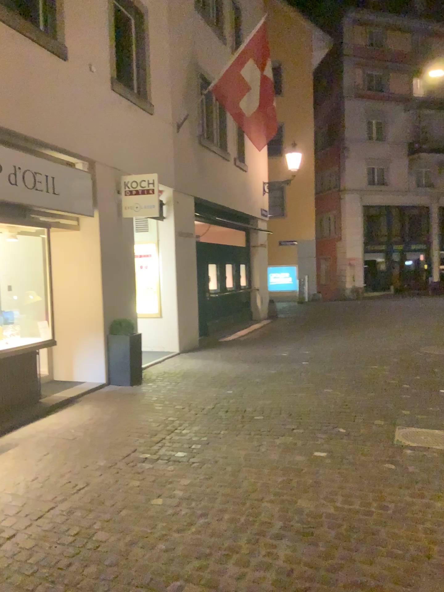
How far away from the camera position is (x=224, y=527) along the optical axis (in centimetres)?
297

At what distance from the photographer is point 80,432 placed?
484 centimetres

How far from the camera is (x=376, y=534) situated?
279cm

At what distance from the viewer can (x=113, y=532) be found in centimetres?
302

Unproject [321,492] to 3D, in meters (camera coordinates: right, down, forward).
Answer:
(0.68, 1.38, 3.33)

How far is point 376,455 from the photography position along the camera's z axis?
3.90 meters

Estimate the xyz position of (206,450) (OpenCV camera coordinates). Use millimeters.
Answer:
(-131, 1393, 4238)

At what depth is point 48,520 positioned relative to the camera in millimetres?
3209

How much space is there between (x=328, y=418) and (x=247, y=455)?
1.17 meters

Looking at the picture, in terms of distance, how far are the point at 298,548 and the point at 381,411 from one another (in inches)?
101

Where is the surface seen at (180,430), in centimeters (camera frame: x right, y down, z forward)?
(-40, 138, 482)

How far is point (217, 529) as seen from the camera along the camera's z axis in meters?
2.95

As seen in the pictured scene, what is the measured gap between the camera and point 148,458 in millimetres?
4160

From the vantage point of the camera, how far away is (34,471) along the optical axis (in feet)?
13.0
